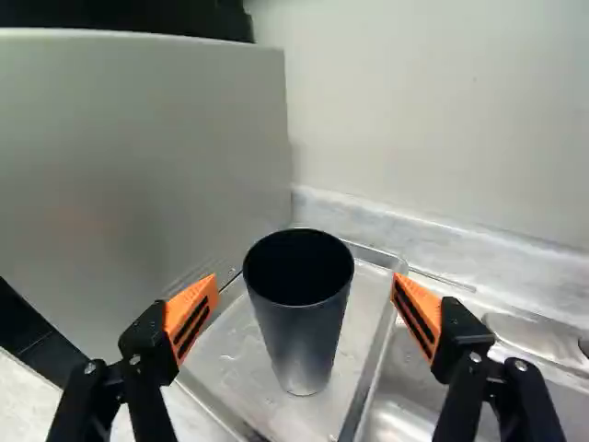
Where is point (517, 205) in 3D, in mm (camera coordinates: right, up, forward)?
(311, 36, 314)

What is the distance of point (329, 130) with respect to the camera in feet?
1.294

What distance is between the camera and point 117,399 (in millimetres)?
105

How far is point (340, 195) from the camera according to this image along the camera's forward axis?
439mm

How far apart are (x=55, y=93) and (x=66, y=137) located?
0.027 metres

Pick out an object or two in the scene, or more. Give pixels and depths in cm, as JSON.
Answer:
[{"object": "tray", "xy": [240, 364], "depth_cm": 26.7}]

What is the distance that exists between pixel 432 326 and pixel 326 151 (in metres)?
0.359

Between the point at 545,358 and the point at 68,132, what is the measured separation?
0.526 metres

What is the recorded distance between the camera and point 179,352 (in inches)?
4.94

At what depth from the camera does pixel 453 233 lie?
1.160ft

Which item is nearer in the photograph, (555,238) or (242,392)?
(242,392)

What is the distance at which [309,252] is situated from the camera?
21.4cm

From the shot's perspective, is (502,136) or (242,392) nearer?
(242,392)

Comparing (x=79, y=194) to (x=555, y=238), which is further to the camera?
(x=555, y=238)

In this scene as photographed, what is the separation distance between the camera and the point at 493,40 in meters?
0.246

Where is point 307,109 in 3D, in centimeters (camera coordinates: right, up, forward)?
(0.8, 21.8, 39.5)

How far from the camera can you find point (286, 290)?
0.764ft

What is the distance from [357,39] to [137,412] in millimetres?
436
